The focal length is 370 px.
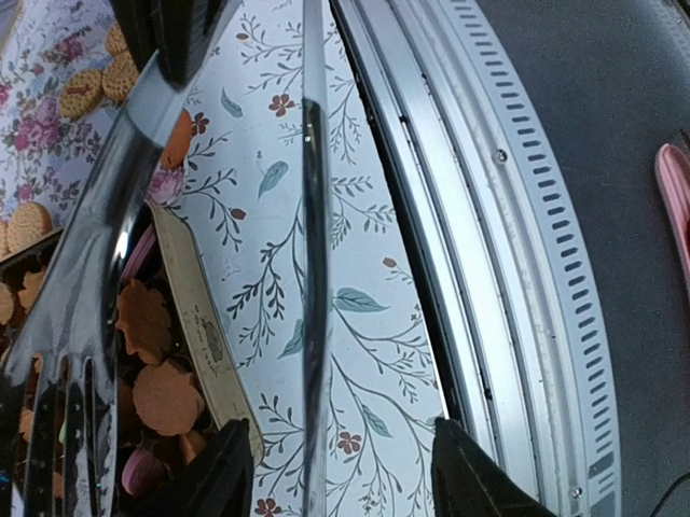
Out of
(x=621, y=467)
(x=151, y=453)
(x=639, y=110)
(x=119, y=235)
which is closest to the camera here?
(x=119, y=235)

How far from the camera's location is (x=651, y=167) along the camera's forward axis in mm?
257

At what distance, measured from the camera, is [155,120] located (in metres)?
0.079

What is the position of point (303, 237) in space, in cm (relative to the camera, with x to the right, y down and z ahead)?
(-2.5, -1.0, 23.5)

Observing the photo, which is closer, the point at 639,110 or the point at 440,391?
the point at 440,391

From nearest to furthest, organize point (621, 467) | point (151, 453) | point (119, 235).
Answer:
point (119, 235)
point (151, 453)
point (621, 467)

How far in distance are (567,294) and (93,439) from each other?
0.925 ft

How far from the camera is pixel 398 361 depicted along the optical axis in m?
0.226

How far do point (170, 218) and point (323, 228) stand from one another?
0.096 m

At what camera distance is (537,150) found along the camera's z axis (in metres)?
0.251

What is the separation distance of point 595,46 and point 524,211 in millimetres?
226

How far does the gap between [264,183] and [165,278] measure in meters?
0.095

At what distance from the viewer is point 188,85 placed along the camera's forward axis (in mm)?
87

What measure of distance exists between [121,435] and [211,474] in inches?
6.27

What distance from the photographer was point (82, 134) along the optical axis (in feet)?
0.772

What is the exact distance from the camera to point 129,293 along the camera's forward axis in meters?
0.167

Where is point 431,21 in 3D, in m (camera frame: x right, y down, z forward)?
(0.077, -0.199, 0.265)

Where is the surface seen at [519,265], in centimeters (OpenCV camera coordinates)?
(12.4, 0.9, 23.7)

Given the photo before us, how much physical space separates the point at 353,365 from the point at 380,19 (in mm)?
269

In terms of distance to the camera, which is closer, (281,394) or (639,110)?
(281,394)

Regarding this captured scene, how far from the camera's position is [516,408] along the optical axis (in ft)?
0.731

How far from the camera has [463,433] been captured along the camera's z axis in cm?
8.2

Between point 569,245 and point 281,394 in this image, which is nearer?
point 281,394
